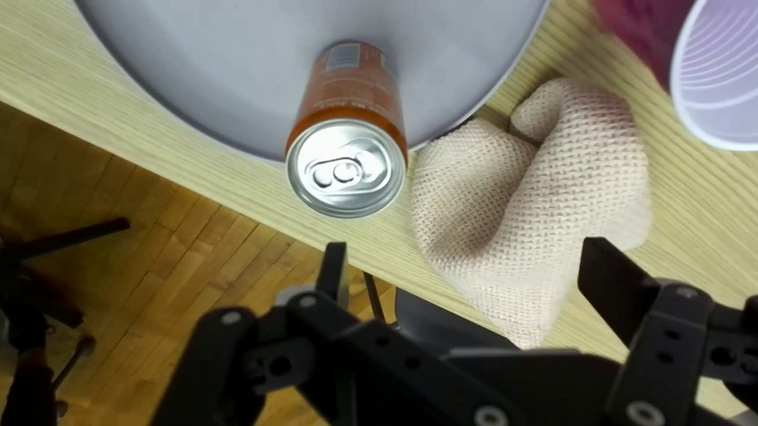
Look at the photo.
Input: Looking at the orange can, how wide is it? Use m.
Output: 0.05 m
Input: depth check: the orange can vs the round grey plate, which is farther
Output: the round grey plate
